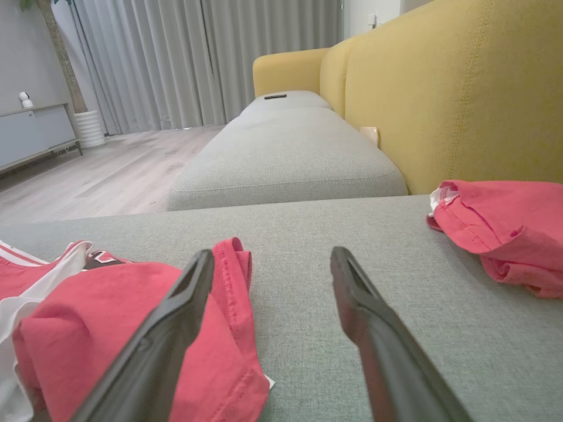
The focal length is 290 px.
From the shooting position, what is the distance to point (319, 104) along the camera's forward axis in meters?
1.680

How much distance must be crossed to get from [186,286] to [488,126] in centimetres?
59.1

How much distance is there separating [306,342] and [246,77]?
3.776 m

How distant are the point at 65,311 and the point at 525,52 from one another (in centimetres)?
65.7

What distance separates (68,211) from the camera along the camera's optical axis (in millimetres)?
1478

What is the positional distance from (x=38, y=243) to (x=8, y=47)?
10.635ft

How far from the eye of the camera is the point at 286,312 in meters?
0.217

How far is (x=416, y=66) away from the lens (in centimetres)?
64.9

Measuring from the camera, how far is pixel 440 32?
55.8cm

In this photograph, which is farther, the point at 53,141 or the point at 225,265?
the point at 53,141

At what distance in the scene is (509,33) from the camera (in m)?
0.457

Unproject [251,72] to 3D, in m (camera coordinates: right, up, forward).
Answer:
(-0.360, 1.628, 3.525)

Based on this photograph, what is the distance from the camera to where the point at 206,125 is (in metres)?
3.765

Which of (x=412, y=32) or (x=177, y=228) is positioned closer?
(x=177, y=228)

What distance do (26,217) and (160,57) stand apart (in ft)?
8.894

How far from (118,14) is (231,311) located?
425.4cm

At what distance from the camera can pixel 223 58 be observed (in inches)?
136.38

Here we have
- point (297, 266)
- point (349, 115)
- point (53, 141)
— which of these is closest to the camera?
point (297, 266)

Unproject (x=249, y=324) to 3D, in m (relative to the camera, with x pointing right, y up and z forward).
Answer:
(-0.022, -0.077, 0.189)

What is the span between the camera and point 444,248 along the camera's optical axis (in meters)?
0.284

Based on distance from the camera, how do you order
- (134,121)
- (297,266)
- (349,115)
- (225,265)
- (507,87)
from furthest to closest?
(134,121), (349,115), (507,87), (297,266), (225,265)

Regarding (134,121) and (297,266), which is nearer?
(297,266)

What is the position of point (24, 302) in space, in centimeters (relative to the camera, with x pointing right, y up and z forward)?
(-16.0, -5.7, 16.5)
